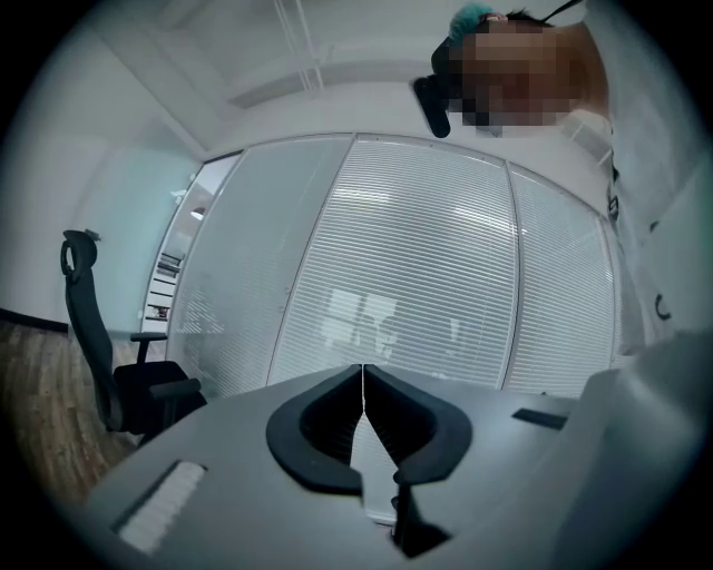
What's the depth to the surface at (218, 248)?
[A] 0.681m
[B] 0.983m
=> B
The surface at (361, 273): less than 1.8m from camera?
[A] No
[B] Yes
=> B
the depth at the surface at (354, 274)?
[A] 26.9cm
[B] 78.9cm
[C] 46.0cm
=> B
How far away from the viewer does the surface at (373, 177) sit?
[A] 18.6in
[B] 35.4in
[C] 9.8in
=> B
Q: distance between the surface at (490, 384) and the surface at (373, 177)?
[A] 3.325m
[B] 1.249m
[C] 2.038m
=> B
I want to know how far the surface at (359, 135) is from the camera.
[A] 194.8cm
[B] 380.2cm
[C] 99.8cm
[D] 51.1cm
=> C
